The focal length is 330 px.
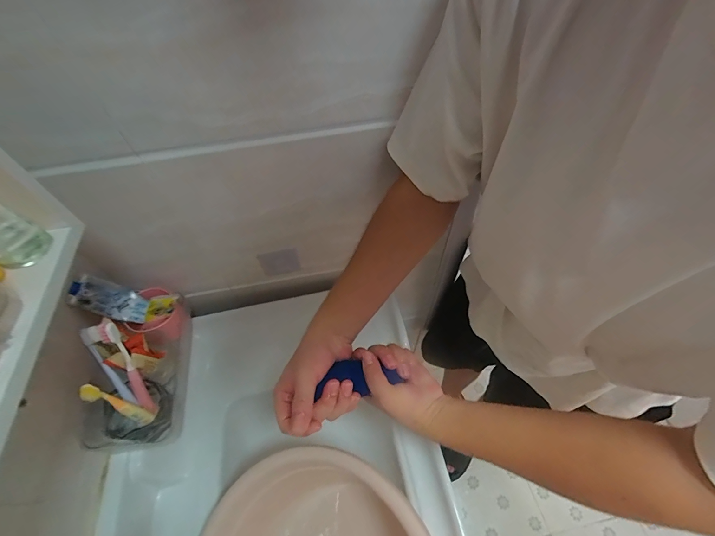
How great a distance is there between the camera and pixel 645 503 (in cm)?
25.8

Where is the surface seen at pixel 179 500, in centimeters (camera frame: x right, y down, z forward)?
(-26.9, 35.2, 49.3)

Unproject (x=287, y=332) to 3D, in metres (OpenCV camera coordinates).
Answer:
(-0.135, 0.124, 0.626)

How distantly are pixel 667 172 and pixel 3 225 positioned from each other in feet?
1.684

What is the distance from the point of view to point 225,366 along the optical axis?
58.7cm

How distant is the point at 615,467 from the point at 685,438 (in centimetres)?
5.8

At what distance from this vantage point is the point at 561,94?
0.225 metres

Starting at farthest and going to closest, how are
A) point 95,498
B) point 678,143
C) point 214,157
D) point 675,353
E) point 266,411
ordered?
point 266,411, point 95,498, point 214,157, point 675,353, point 678,143

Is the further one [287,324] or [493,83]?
[287,324]

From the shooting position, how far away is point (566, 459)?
28.8 cm

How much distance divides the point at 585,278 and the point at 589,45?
0.578 ft

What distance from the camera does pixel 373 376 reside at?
1.269 feet

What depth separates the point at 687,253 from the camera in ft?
0.671

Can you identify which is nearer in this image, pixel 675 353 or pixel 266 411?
pixel 675 353

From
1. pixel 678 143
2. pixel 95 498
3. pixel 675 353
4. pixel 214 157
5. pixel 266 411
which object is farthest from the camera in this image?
pixel 266 411

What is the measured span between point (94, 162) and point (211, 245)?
19.2 cm

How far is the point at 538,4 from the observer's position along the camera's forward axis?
21.0 cm

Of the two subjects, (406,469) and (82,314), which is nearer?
(82,314)

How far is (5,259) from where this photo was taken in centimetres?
29.8

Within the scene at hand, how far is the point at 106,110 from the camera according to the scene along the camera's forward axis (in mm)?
335

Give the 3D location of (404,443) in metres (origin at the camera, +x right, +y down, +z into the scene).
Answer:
(0.077, 0.291, 0.539)

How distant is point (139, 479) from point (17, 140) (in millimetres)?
462

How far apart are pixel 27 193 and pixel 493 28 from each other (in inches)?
16.47
